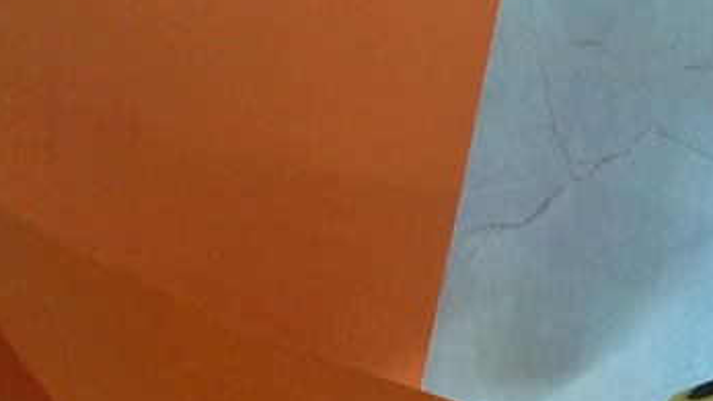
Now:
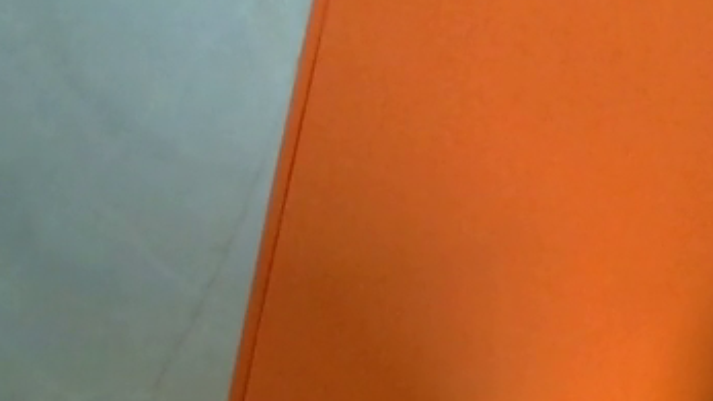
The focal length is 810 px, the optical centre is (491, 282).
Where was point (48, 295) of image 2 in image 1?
out of view
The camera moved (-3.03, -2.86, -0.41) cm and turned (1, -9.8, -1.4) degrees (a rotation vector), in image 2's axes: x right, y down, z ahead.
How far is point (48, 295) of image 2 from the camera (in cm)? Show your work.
Match in image 1: out of view, so can't triangulate
Depth ≈ 5.1 cm
